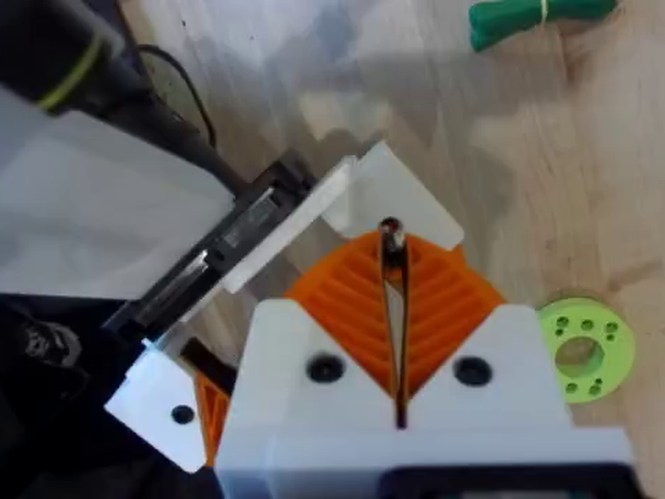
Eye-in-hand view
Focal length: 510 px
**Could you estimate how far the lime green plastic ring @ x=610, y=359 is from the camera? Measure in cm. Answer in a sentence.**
The distance between the lens and the lime green plastic ring @ x=610, y=359 is 40.9 cm.

